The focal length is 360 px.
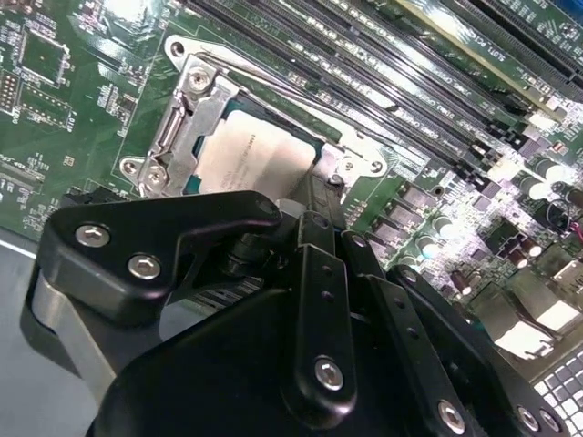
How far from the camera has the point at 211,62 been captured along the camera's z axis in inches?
5.52

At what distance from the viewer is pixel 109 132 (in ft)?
0.514

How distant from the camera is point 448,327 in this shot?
0.345 feet

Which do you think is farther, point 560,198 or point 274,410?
point 560,198

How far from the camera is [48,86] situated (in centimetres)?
14.8

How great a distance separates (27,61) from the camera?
144mm

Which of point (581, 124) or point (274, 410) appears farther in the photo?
point (581, 124)

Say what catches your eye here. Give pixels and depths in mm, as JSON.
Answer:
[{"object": "cpu", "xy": [250, 159], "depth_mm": 153}, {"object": "metal-framed socket", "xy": [187, 101], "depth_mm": 145}]

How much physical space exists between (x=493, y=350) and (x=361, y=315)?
1.58 inches

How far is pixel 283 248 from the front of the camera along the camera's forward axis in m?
0.116

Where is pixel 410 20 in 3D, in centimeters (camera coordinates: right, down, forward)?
(4.5, -7.3, 13.4)

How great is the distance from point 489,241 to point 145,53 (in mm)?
178

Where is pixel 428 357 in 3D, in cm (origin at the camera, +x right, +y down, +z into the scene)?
(3.1, 3.2, 8.1)

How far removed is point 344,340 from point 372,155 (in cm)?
10.2

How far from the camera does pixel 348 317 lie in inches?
3.24

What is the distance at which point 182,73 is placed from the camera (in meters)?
0.141

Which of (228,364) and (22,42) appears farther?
(22,42)

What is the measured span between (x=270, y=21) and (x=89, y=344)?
12.2 centimetres
